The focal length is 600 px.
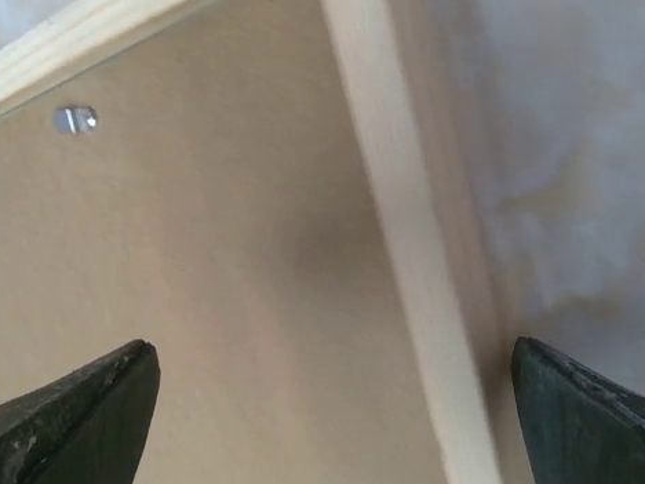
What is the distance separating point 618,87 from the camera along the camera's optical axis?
0.394 feet

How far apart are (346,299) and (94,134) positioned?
0.108m

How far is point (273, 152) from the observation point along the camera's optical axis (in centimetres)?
16.7

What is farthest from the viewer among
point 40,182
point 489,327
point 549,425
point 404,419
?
point 40,182

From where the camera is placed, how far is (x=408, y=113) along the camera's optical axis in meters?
0.136

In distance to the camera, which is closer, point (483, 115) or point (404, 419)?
point (483, 115)

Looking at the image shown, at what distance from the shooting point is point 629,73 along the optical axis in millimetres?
119

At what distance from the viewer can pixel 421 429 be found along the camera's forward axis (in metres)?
0.164

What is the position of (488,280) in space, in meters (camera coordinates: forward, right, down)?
(0.147, 0.041, 0.010)

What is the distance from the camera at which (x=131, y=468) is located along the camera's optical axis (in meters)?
0.130

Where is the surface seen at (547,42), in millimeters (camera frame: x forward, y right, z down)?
(126, 48, -42)

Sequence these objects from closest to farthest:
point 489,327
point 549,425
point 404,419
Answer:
1. point 549,425
2. point 489,327
3. point 404,419

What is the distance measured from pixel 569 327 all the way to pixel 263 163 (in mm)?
92

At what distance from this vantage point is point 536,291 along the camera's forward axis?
0.141 meters

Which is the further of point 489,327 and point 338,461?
point 338,461

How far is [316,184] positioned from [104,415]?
0.079 metres

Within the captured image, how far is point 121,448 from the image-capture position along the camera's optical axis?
12.5 cm

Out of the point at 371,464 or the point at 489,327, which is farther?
the point at 371,464

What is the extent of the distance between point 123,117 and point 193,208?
39mm

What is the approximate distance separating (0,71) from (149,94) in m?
0.072

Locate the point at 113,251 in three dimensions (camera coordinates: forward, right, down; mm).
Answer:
(220, -75, 4)

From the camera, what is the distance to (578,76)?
12.4cm

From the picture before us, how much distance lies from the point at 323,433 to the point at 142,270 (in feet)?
0.281
